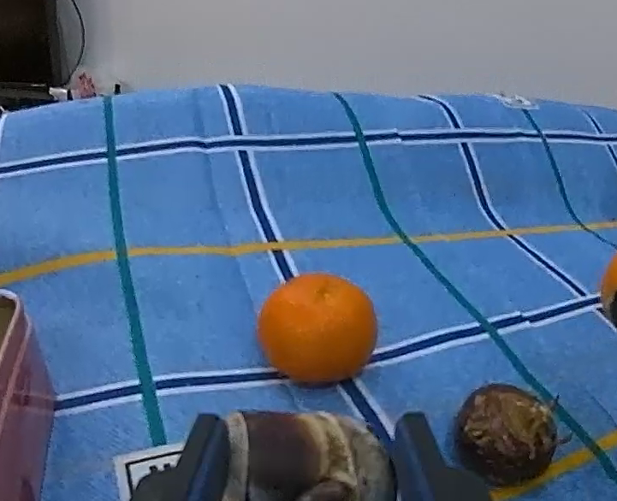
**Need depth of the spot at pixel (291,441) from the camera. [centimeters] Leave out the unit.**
11.1

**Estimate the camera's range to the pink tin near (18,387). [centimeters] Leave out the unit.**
14.8

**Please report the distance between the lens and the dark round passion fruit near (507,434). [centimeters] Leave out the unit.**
16.1

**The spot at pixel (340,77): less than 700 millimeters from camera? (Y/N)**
N

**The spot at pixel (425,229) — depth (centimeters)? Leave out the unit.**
30.9

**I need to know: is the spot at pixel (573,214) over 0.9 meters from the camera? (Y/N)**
N

